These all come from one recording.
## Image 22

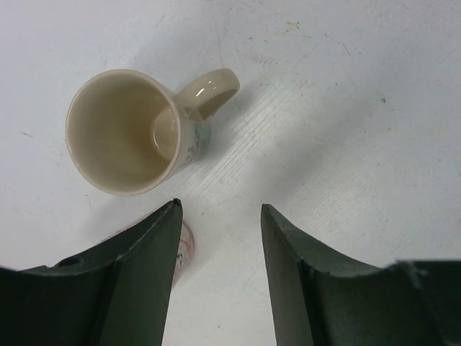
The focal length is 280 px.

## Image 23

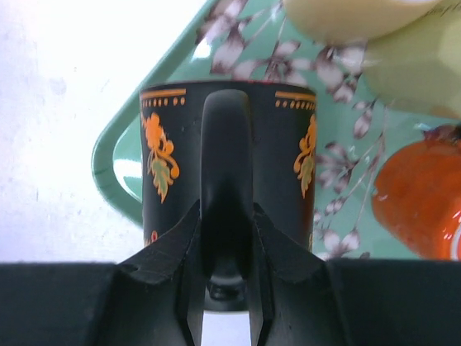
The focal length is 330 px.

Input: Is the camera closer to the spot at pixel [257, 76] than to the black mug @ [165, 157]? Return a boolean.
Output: False
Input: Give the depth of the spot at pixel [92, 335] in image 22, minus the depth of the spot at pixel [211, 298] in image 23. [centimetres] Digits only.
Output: -6.5
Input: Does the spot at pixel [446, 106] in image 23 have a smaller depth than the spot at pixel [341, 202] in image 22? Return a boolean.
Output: True
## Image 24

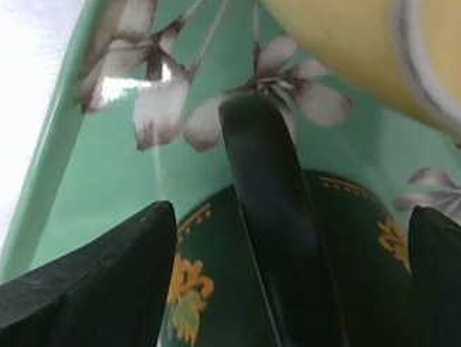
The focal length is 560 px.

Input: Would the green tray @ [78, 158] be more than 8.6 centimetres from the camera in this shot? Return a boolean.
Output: True
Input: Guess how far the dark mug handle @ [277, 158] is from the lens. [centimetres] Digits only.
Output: 12.4
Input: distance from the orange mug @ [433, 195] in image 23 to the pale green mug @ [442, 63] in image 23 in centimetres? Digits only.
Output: 8.7
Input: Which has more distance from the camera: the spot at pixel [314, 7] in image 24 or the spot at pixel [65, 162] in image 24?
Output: spot at pixel [65, 162] in image 24
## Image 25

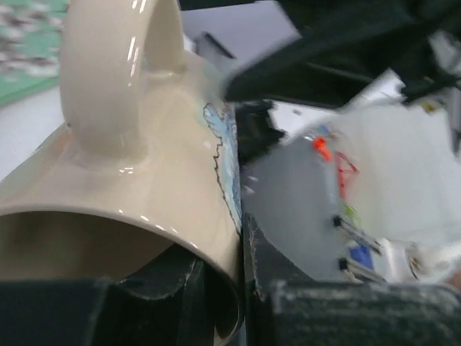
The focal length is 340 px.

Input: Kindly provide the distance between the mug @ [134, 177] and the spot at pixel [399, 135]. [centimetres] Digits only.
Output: 275.9
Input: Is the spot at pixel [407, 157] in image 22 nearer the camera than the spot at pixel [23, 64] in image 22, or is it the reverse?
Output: spot at pixel [407, 157] in image 22
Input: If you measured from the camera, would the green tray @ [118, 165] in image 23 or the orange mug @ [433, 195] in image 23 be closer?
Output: orange mug
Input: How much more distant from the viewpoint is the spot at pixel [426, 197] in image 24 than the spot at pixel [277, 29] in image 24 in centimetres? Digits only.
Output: 5.1
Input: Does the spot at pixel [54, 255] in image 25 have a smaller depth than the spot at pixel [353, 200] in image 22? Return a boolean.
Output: True
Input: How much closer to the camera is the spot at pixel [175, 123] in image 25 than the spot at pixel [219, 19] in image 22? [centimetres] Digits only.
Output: 19.9
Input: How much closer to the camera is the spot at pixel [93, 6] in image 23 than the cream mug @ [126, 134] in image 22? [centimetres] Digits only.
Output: 5.5
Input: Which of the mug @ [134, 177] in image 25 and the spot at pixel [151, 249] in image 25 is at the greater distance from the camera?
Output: spot at pixel [151, 249] in image 25
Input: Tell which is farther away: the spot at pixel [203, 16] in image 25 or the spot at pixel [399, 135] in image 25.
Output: spot at pixel [399, 135] in image 25
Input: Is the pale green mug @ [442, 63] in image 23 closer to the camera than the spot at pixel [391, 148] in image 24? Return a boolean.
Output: True
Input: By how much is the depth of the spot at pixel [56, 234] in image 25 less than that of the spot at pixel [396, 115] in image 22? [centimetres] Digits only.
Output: 16.6
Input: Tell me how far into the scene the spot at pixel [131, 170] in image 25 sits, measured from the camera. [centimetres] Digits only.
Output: 9.1
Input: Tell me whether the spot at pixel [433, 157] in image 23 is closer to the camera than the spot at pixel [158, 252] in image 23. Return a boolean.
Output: False
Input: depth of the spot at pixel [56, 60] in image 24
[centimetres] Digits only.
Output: 17.5
